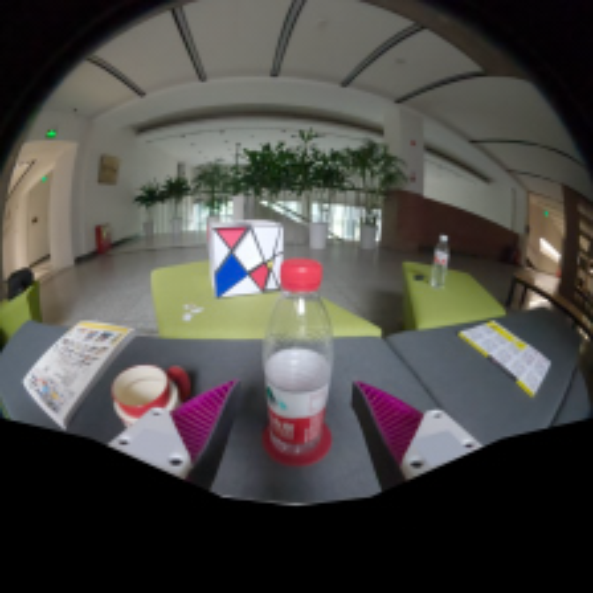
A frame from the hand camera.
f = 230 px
In this image, is the bottle at x=300, y=340 narrower than 32 mm? Answer yes or no.
no
What's the distance between the bottle at x=300, y=340 and the colourful box at x=244, y=255, in millimetres? Roughly is fine. Just the number.
520
